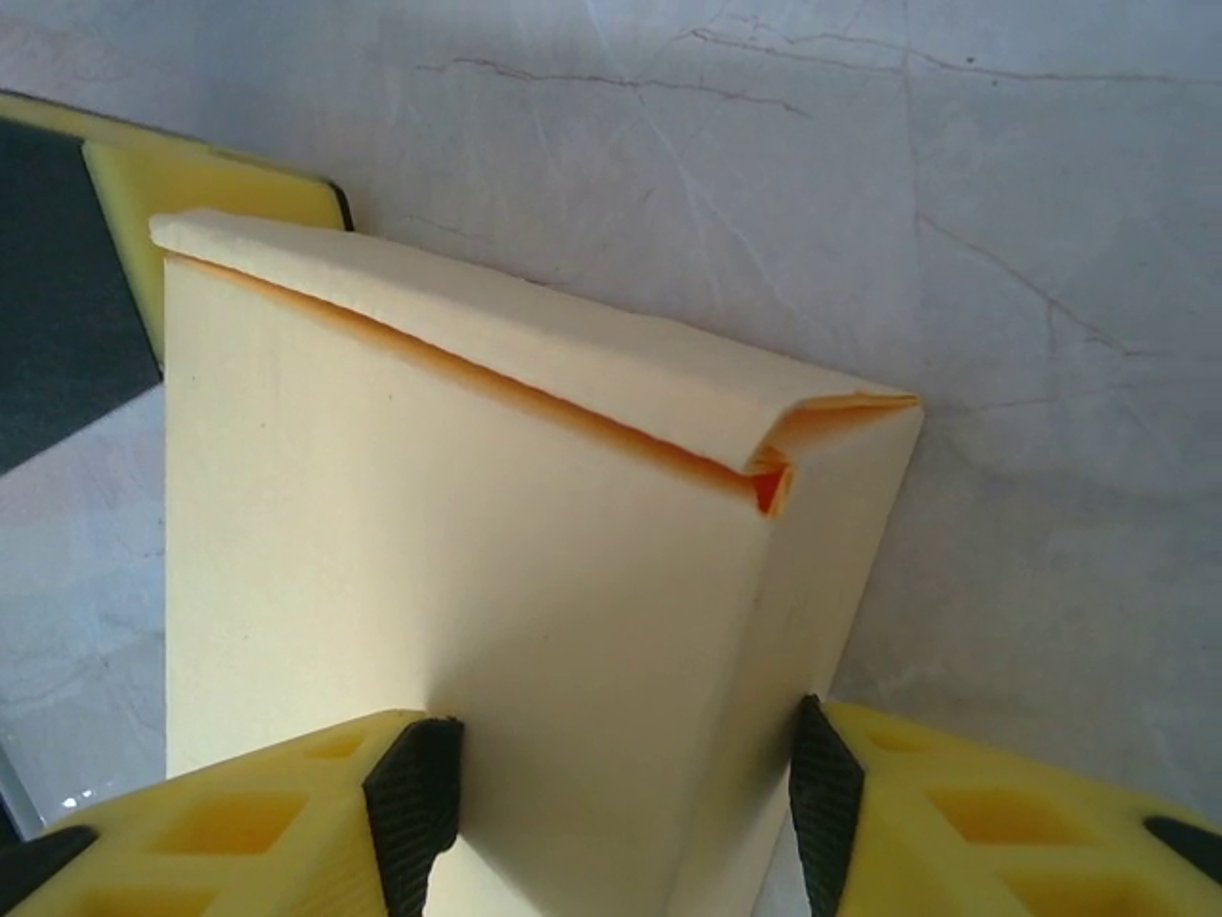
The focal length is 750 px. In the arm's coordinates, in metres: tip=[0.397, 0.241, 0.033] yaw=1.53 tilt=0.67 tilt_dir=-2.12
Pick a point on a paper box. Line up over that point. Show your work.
Paper box: at (478, 574)
Spot straight below the gripper: (614, 744)
Error right in the image ≈ -0.008 m
Error up in the image ≈ 0.025 m
Image right, in the arm's axes = (cos(yaw), sin(yaw)) = (cos(1.53), sin(1.53)) = (0.041, 0.999)
Image up, in the arm's axes = (-sin(yaw), cos(yaw)) = (-0.999, 0.041)
Move = error right * image right + error up * image up = -0.008 * (0.041, 0.999) + 0.025 * (-0.999, 0.041) = (-0.025, -0.007) m
New position = tip + move = (0.397, 0.241) + (-0.025, -0.007) = (0.372, 0.234) m
Distance to move = sqrt((-0.025)^2 + (-0.007)^2) = 0.026 m
Already lined up (within 0.02 m)? 0.026 >= 0.02, so no
